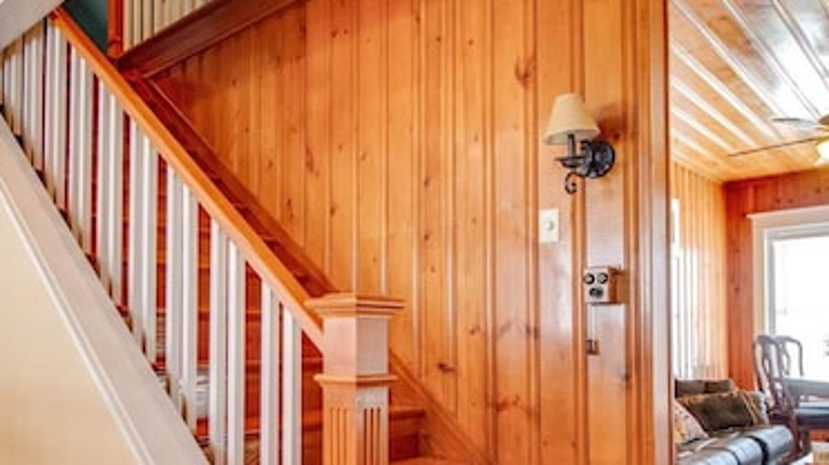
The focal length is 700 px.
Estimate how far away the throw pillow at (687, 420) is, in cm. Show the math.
Endpoints: (679, 400), (679, 446)
Physical size: about 27.6 cm
Size in the image = 446 - 400 = 46 px
Distance = focal length * physical size / size in the image = 700 * 27.6 / 46 = 420.0 cm
